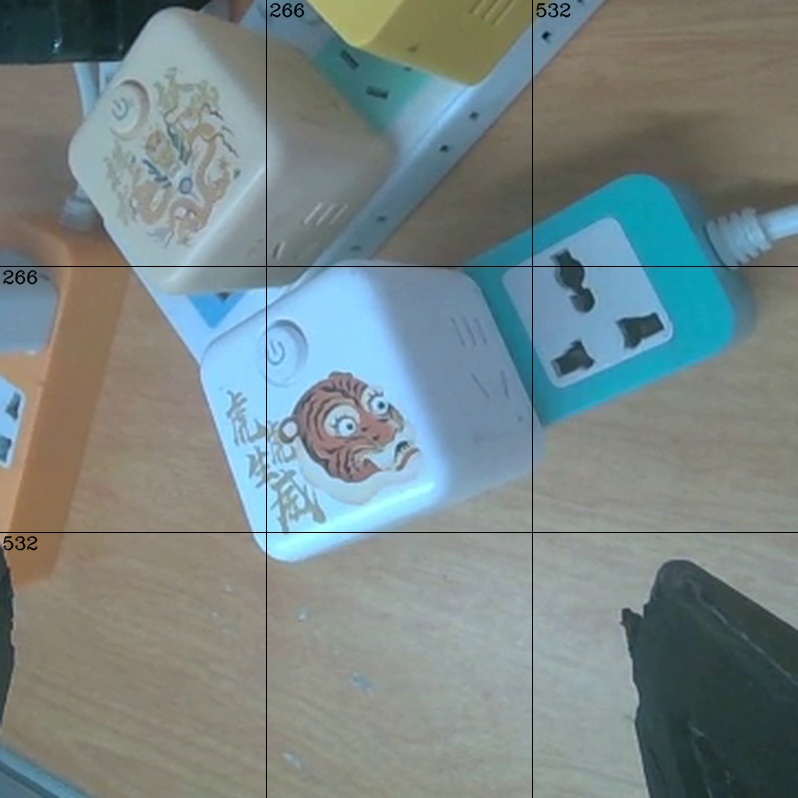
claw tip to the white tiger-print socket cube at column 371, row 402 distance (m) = 0.09
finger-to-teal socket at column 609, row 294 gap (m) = 0.14
